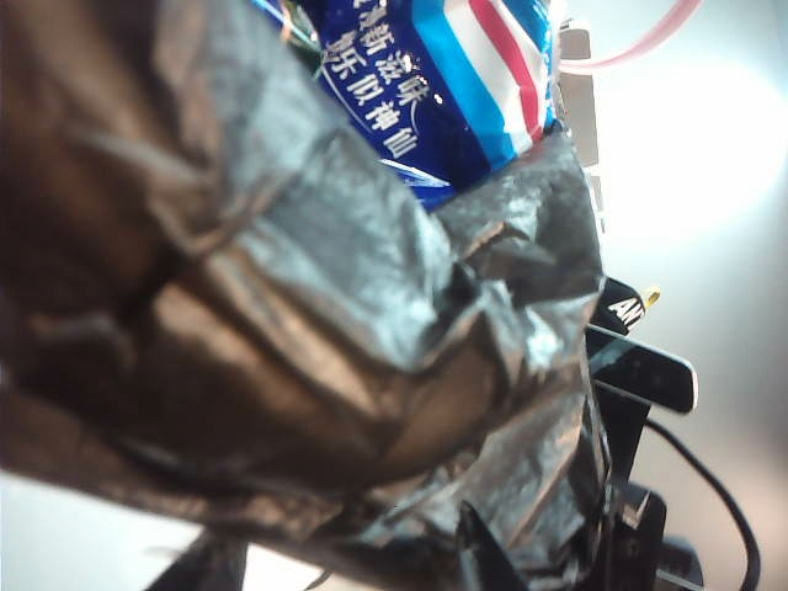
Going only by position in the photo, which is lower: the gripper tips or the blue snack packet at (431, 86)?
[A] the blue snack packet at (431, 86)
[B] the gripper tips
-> [B] the gripper tips
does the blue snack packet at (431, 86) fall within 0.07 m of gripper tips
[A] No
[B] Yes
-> [A] No
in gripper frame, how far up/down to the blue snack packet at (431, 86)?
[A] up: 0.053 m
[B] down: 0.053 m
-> [A] up: 0.053 m
